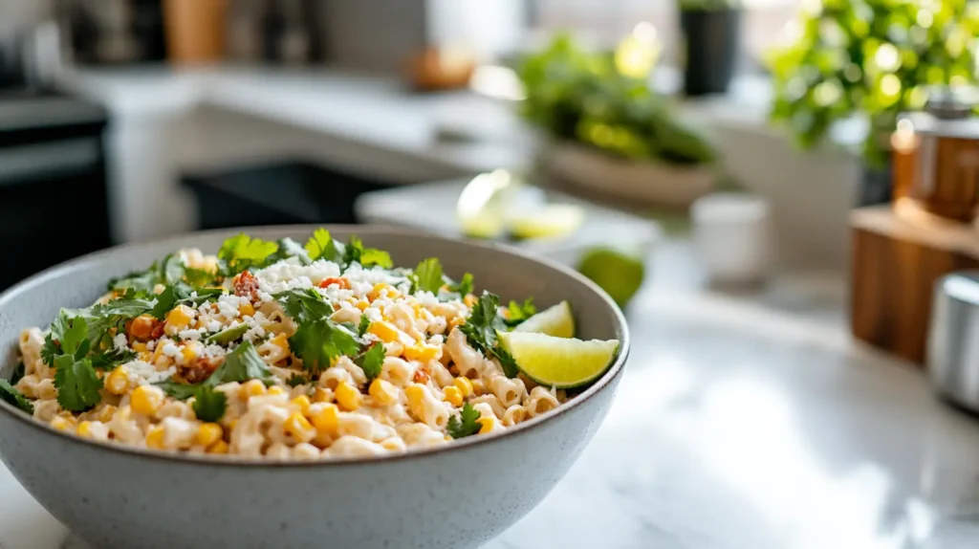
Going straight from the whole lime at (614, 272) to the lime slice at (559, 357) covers twenty-eight centimetres.
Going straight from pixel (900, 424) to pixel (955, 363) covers five centimetres.
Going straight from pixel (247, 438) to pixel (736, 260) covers fifty-eight centimetres.
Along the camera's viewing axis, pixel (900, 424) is ninety-five centimetres out.
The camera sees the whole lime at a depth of one hundred seven centimetres.
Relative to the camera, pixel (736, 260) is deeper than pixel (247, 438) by forty-nine centimetres.
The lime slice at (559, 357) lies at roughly eighty centimetres from the camera.
